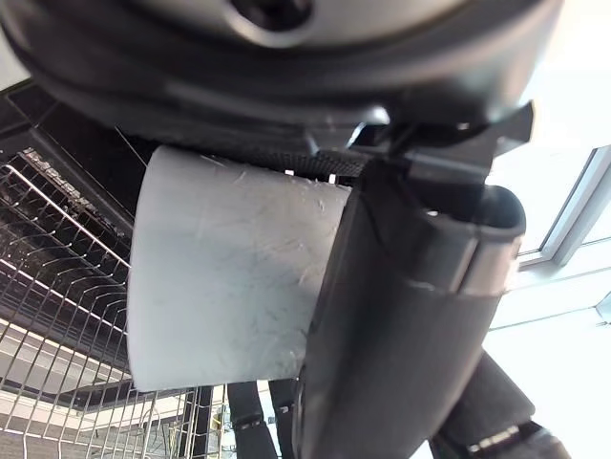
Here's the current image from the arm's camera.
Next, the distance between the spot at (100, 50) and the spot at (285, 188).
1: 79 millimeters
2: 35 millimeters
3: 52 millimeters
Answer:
3: 52 millimeters
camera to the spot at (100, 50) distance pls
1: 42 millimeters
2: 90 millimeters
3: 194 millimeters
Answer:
1: 42 millimeters
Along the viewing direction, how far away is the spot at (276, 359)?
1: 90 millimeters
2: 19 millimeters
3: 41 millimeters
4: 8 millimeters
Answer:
1: 90 millimeters
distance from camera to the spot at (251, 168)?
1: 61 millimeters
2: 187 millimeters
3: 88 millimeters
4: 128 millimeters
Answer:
3: 88 millimeters
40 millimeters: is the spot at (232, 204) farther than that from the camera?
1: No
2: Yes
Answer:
2: Yes
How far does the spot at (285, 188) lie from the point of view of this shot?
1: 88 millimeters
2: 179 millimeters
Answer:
1: 88 millimeters
